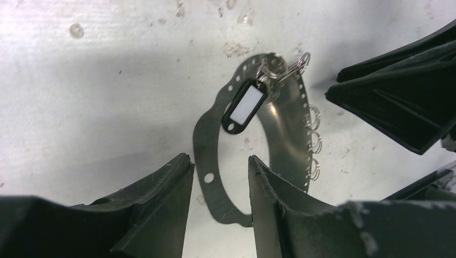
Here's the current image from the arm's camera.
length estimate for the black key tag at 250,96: 0.047 meters.
